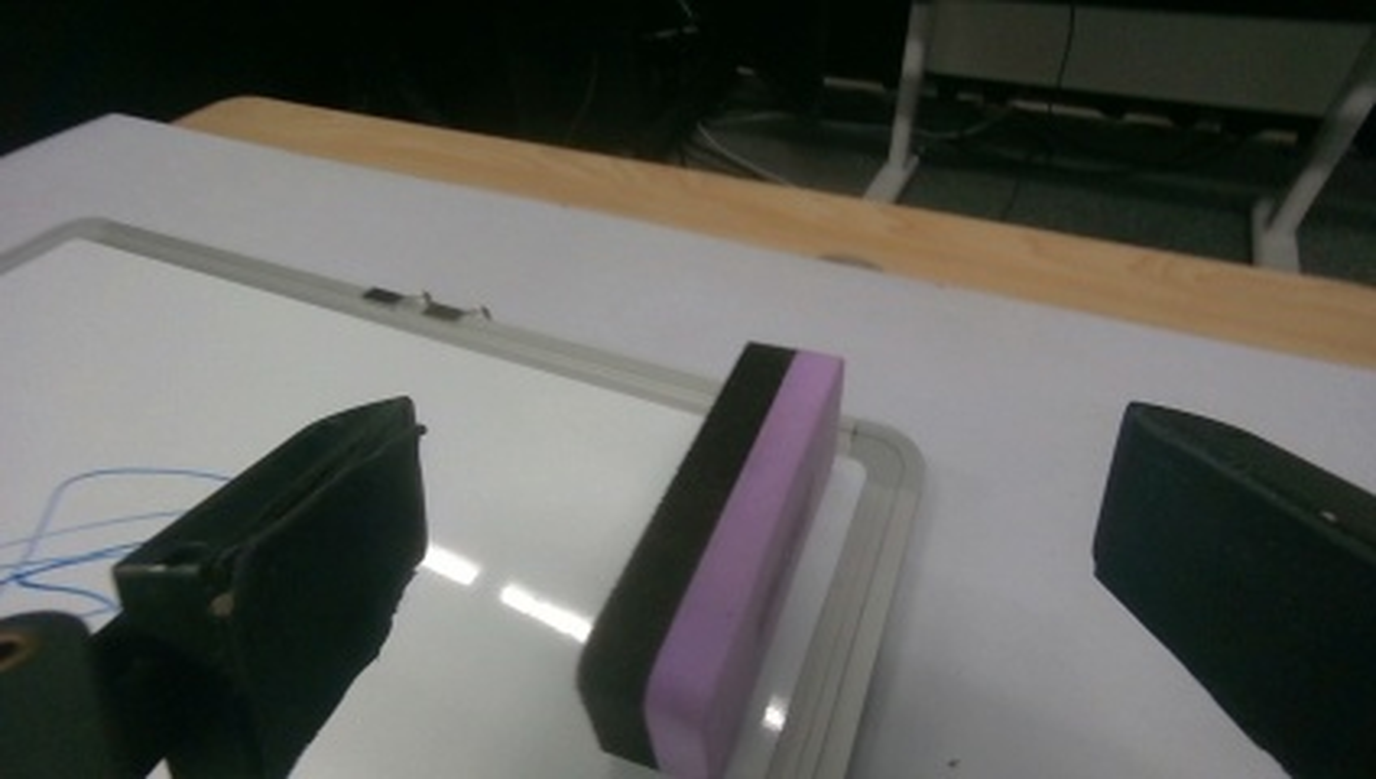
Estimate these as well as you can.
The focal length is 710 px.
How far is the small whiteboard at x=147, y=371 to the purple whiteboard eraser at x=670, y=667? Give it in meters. 0.269 meters
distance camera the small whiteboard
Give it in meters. 0.285 meters
